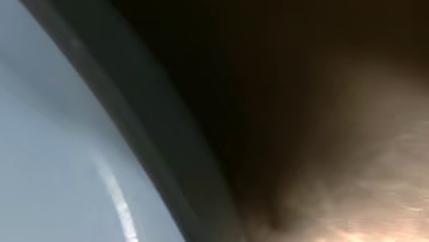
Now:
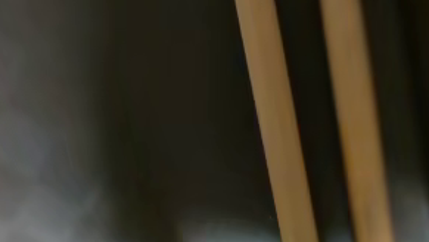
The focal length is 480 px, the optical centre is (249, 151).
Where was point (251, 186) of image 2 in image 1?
[424, 12]
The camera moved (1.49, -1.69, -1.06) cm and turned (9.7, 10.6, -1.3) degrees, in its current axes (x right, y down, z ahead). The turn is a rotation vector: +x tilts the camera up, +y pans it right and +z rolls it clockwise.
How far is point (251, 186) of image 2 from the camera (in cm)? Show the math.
Same point in image 1: (424, 12)
Lens distortion: small
Corrected for the turn = (424, 12) rotated by (-9.7, -10.6, 1.3) degrees = (327, 104)
Disparity in y = 104 - 186 = -82 px
Pixels from centre = 104 - 151 = -47 px
Depth = (focal length * move down - pixels from centre * move ahead) / disparity = (480 * (-1.69) - (-47) * (-1.06)) / (-82) = (-811.2 - 49.82) / (-82) = -861.02 / (-82) = 10.5 cm
